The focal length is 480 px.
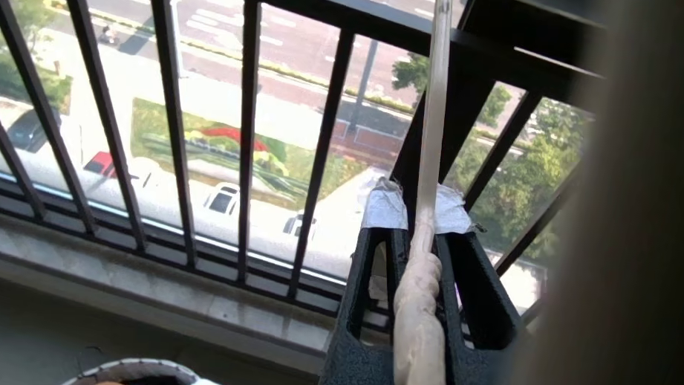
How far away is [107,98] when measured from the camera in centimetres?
89.0

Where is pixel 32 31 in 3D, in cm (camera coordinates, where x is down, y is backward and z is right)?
(-26.2, -83.6, -50.4)

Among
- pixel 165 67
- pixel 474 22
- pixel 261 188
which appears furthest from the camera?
pixel 261 188

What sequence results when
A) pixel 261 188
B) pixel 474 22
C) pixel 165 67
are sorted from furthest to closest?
pixel 261 188, pixel 165 67, pixel 474 22

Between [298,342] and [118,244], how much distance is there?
50.8cm

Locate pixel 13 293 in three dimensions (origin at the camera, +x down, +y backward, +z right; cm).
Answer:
(29.4, -143.8, -94.4)

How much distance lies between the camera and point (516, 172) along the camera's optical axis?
77.5 centimetres

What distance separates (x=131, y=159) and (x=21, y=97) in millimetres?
220

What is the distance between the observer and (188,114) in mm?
879

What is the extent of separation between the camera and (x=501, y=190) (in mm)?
816

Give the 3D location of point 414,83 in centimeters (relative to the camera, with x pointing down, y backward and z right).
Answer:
(-16.3, -73.3, 11.2)

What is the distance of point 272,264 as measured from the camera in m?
1.203

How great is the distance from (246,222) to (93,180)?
1.295ft

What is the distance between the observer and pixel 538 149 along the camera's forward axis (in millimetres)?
726

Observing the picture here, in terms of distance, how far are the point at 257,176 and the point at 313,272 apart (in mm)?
359

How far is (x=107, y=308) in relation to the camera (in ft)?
4.374

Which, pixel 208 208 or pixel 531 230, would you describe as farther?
pixel 208 208

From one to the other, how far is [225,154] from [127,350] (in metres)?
0.779

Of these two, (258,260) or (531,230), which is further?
(258,260)

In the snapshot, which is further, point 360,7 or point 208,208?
point 208,208

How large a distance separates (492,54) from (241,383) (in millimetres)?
1146

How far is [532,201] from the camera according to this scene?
0.805m

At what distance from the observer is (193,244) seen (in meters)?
1.171
